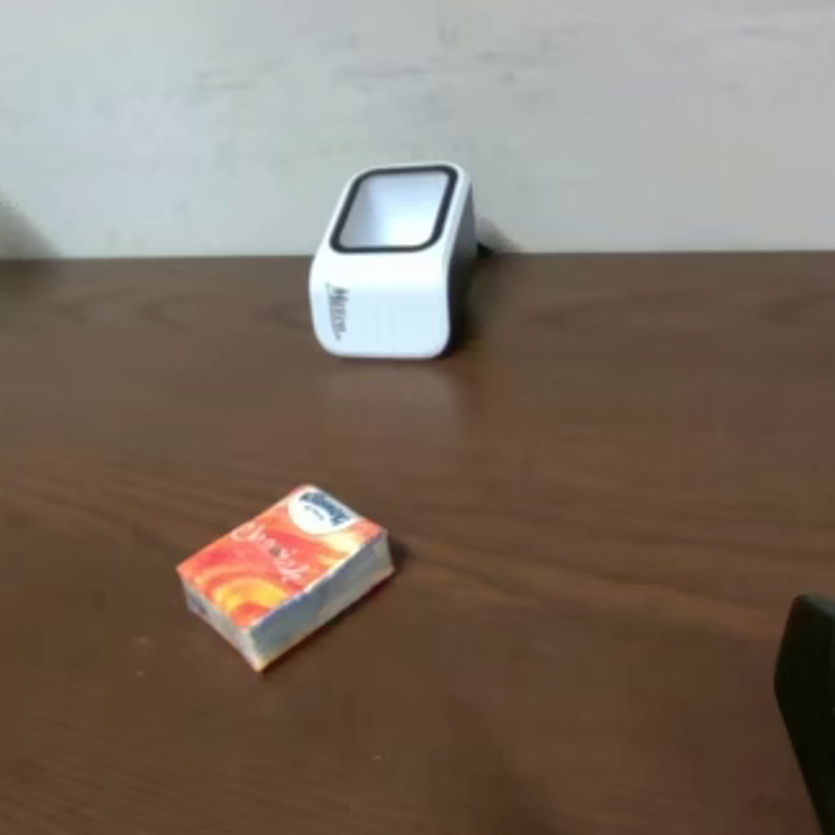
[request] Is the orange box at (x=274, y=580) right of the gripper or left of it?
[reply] left
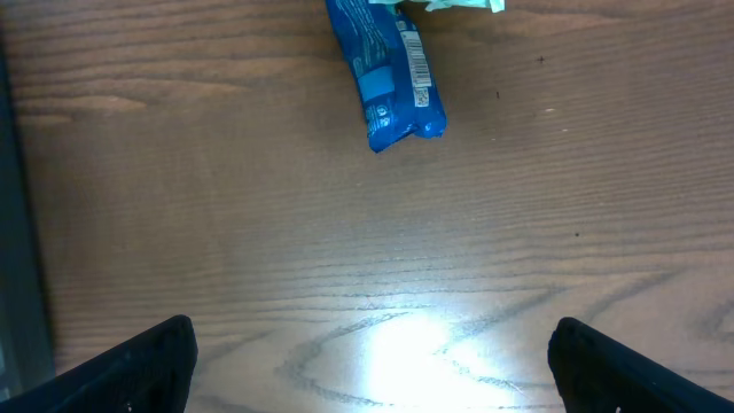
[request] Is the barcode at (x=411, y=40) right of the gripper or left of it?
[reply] right
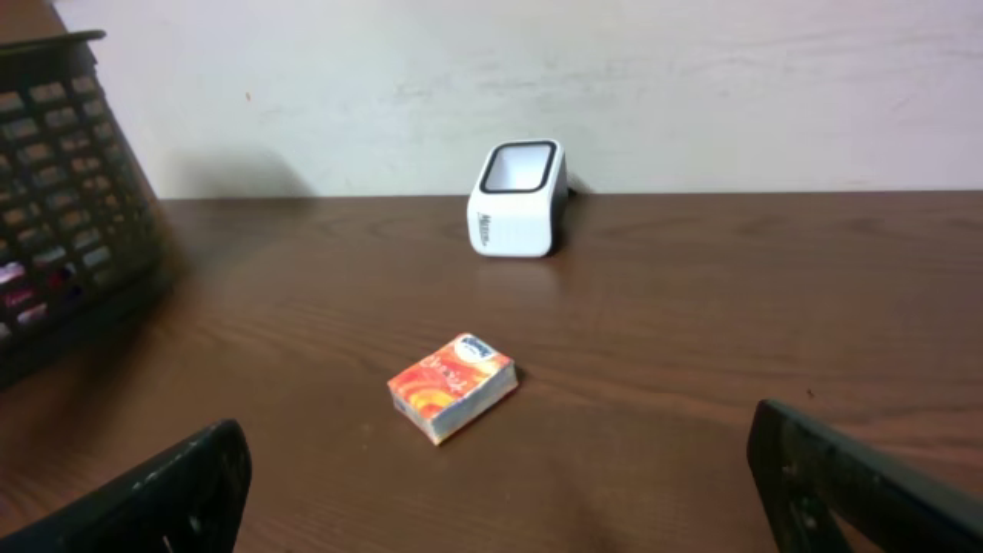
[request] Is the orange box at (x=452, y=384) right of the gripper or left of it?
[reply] left
